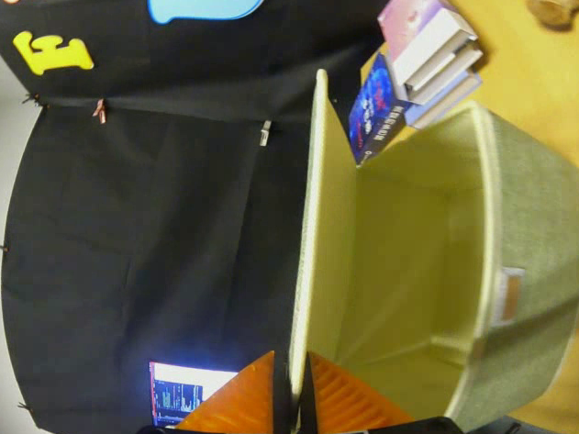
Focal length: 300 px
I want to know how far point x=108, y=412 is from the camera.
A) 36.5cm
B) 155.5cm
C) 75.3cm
C
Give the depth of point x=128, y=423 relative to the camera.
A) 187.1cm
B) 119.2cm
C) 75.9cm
C
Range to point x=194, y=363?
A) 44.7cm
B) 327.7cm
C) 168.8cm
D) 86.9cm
D
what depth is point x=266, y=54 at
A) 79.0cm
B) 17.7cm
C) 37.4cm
A
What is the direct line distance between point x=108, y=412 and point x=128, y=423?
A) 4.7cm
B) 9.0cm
B
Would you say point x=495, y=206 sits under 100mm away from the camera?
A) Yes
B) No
B
